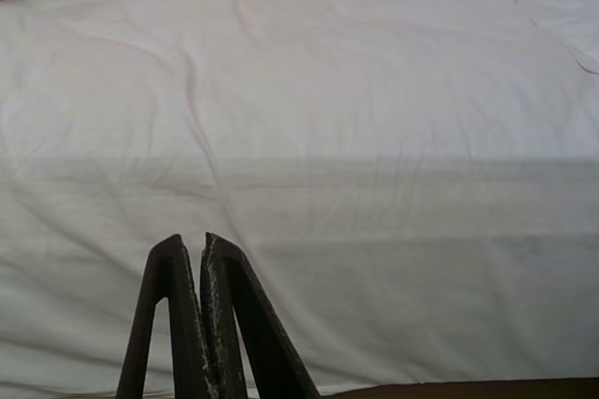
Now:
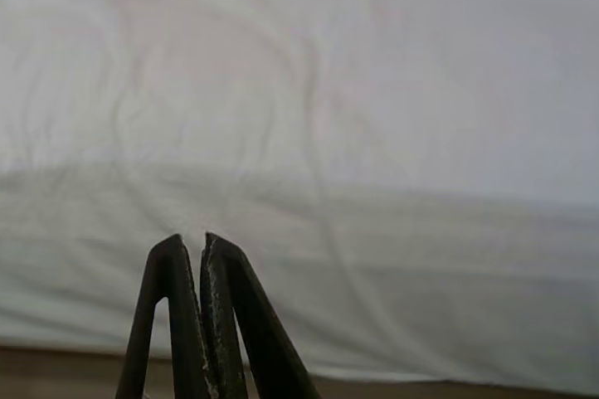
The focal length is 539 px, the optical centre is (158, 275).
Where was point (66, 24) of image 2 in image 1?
out of view
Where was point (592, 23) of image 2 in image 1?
[424, 29]
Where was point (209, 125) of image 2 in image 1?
[95, 118]
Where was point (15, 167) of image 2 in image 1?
out of view
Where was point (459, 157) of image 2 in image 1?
[337, 127]
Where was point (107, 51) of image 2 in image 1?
out of view
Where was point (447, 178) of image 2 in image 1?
[331, 145]
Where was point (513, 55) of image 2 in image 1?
[366, 51]
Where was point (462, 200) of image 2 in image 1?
[349, 164]
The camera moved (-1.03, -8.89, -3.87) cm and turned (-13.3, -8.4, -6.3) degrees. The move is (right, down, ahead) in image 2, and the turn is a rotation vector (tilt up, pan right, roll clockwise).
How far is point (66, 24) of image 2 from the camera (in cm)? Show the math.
Same point in image 1: out of view, so can't triangulate
Estimated depth ≈ 43.3 cm
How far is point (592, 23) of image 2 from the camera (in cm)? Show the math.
Same point in image 1: (424, 29)
Lens distortion: small
Without the rotation = (424, 29) rotated by (13.3, 8.4, 6.3) degrees = (625, -135)
Parallax in y = -135 - 23 = -158 px
Pixels from centre = -135 - 275 = -410 px
Depth = (focal length × move down - pixels from centre × move ahead) / parallax = (539 × (-8.89) - (-410) × (-3.87)) / (-158) = (-4791.71 - 1586.7) / (-158) = -6378.41 / (-158) = 40.4 cm
